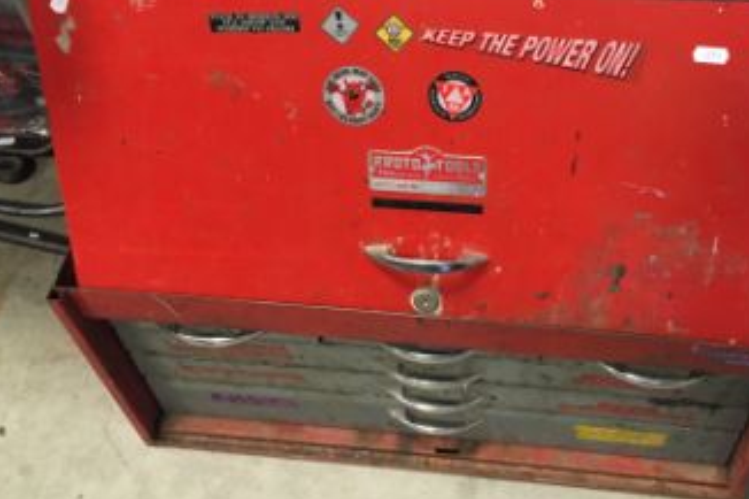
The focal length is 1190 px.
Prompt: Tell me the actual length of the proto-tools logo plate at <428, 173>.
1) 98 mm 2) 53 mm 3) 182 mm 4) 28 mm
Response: 1)

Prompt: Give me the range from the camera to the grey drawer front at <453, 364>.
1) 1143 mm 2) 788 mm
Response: 1)

